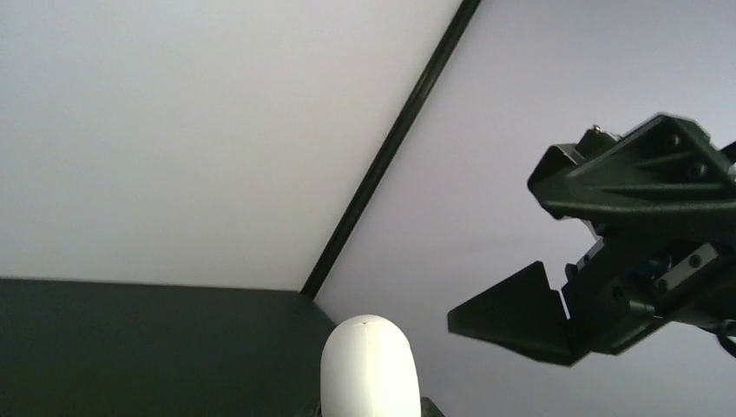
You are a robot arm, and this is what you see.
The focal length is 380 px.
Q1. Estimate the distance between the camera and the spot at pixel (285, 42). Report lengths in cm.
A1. 61.5

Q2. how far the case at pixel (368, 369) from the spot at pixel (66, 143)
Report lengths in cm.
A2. 57.0

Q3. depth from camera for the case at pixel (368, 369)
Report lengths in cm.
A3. 8.7

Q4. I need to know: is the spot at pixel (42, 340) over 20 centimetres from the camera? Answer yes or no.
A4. Yes.

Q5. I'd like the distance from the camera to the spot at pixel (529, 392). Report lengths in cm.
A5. 64.4

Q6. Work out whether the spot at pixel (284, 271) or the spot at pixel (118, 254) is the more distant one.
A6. spot at pixel (284, 271)

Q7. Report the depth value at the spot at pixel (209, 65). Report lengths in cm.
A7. 55.4

